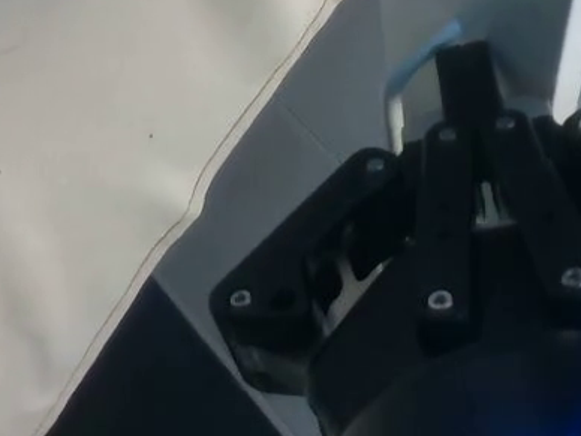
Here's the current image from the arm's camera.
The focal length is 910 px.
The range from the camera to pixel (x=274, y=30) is 71.4 cm.
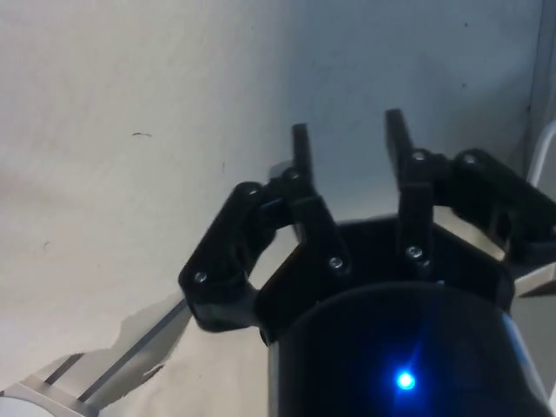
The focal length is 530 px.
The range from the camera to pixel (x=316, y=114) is 49.5 cm.
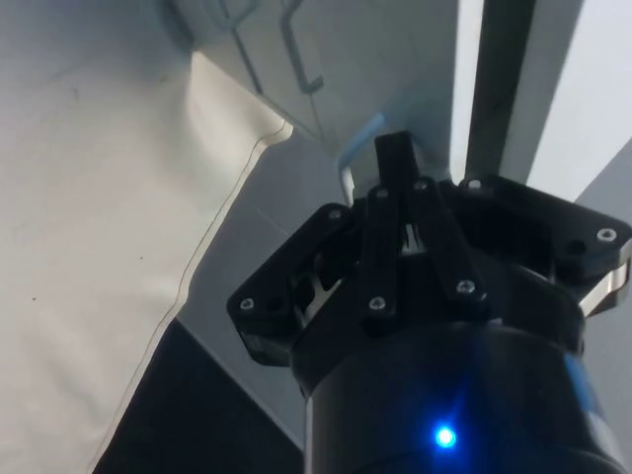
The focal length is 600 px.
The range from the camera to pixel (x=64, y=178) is 53.9 cm.
